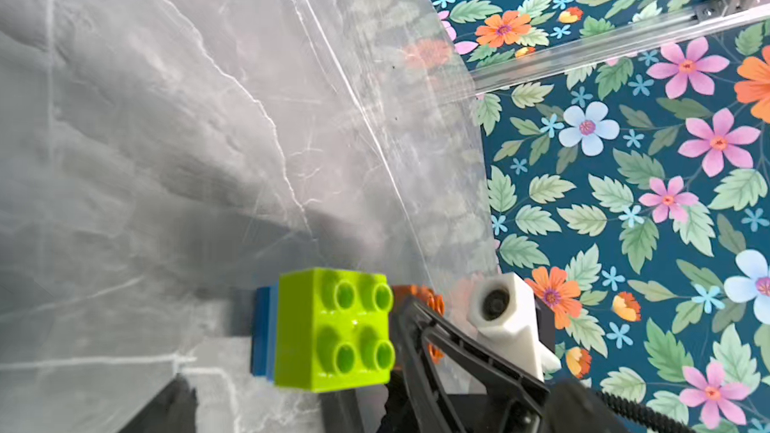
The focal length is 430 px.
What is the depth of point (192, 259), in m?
0.15
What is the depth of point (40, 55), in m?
0.12
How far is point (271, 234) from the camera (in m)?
0.19
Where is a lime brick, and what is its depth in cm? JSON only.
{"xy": [331, 346], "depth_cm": 11.8}
